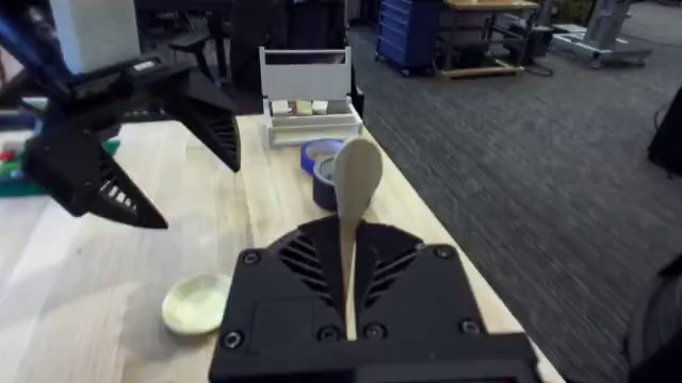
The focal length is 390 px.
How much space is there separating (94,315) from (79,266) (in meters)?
0.087

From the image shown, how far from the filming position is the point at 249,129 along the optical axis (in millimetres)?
799

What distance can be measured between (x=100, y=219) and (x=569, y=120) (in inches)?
135.75

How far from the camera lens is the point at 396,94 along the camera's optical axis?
3420 millimetres

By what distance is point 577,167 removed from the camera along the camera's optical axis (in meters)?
2.517

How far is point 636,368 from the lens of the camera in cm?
90.3

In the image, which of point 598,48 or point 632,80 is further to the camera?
point 598,48

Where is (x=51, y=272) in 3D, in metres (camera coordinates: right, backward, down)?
(-0.346, -0.457, 0.103)

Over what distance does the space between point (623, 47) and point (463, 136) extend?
3.288 metres

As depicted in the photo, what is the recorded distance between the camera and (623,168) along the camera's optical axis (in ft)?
8.384

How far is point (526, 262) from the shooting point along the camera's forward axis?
5.812 ft

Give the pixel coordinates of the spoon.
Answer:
[355,186]

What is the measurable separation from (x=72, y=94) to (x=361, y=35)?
5.158 m

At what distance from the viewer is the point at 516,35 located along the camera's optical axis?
4.125 metres

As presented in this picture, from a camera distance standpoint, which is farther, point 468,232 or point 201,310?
point 468,232

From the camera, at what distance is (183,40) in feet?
4.980

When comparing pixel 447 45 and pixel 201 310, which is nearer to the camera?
pixel 201 310

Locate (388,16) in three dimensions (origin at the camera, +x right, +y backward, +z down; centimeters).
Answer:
(42.0, -382.9, -167.0)
